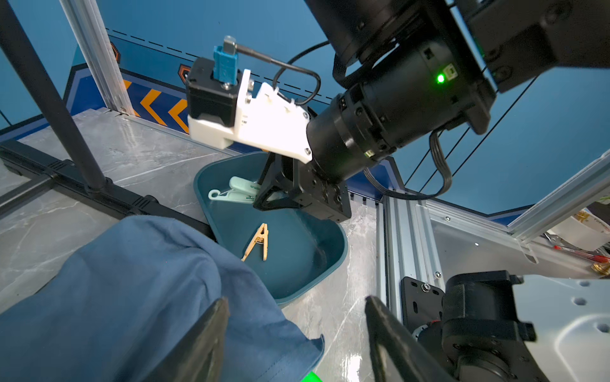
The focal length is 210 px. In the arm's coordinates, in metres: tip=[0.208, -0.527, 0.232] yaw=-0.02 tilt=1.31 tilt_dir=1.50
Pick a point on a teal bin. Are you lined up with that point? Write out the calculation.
Teal bin: at (308, 242)
Going straight down, the gripper lands at: (272, 366)
Offset right in the image ≈ 0.055 m
Offset up in the image ≈ 0.177 m
Image right, in the arm's axes = (cos(yaw), sin(yaw)) = (cos(-0.02), sin(-0.02)) = (1.000, -0.020)
Image up, in the arm's axes = (-sin(yaw), cos(yaw)) = (0.020, 1.000)
Move = offset right · image right + offset up · image up = 0.055 · (1.000, -0.020) + 0.177 · (0.020, 1.000) = (0.059, 0.176) m
Target = tip + move = (0.208, -0.527) + (0.059, 0.176) = (0.267, -0.351) m
Distance to move = √(0.059² + 0.176²) = 0.186 m
Lined up (within 0.02 m)? 0.186 ≥ 0.02, so no
